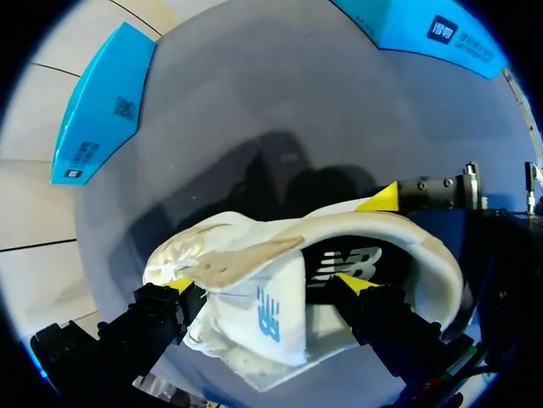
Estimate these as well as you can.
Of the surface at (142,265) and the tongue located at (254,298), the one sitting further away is the surface at (142,265).
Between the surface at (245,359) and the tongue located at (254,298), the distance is 5.0cm.
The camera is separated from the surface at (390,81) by 13.8cm.
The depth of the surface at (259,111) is 17.9cm.
